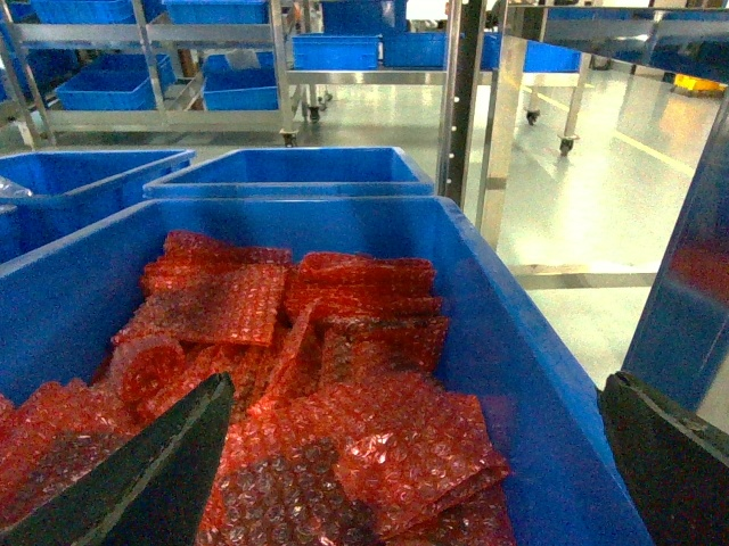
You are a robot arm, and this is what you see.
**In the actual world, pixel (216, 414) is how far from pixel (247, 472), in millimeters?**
172 mm

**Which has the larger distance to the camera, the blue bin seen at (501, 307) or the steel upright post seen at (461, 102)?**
The steel upright post

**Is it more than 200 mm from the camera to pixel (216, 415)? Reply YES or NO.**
NO

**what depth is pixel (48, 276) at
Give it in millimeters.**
339 mm

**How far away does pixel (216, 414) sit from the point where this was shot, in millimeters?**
89 mm

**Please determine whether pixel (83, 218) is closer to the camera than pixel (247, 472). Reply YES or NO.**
NO

